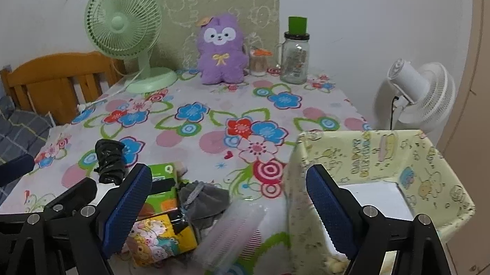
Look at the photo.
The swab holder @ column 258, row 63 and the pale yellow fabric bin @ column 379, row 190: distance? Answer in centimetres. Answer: 48.8 cm.
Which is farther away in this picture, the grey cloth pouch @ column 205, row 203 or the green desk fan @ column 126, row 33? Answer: The green desk fan.
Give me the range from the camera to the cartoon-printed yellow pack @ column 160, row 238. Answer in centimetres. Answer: 18.8 cm.
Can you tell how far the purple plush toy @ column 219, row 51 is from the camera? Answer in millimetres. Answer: 582 mm.
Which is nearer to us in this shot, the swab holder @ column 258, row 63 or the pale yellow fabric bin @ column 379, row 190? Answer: The pale yellow fabric bin.
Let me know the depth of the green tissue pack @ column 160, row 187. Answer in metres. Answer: 0.249 m.
